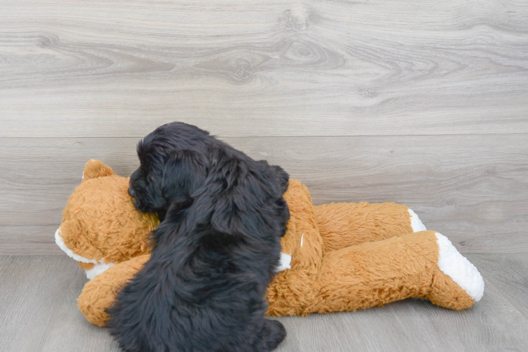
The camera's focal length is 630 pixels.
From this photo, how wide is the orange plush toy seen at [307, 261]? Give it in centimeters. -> about 17.5 centimeters
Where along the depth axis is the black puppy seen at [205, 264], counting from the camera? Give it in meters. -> about 0.725 meters
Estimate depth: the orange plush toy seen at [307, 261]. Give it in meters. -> about 0.839 meters
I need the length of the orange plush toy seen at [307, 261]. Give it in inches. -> about 22.3 inches
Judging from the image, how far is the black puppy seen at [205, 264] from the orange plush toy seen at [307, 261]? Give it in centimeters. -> about 17.6 centimeters
